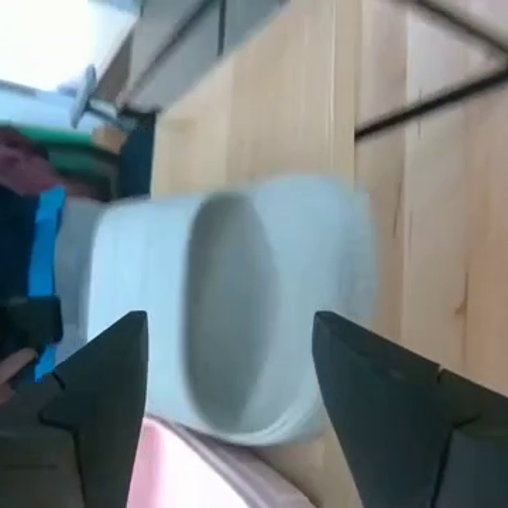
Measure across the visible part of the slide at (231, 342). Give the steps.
Physical size ≈ 9.6 cm
Endpoints: (231, 189), (231, 442)
Size in pixels = 442 - 189 = 253 px
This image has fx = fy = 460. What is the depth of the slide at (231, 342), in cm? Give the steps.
Depth = focal length · physical size / size in pixels = 460 · 9.6 / 253 = 17.5 cm
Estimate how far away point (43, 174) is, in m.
1.75
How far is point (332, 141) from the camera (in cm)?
18.1
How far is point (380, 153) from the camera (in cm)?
34.6
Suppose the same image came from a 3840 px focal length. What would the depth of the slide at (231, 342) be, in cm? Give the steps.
Depth = focal length · physical size / size in pixels = 3840 · 9.6 / 253 = 145.7 cm
